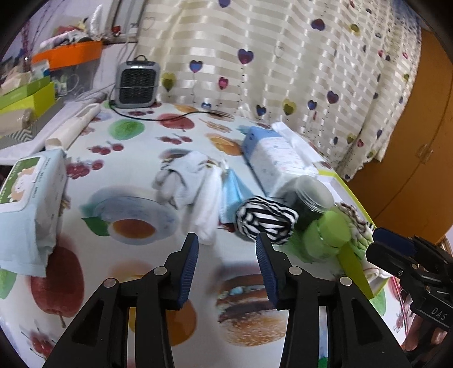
Where in 3D space is the lime lid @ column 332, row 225, relative to the camera? Use the camera axes x right, y up, z forward and give the answer in m. (0.134, -0.042, 0.188)
Where is the tissue pack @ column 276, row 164 located with respect to the camera? Answer as x, y, z in m, with axes x right, y up, z forward. (0.075, 0.042, 0.253)
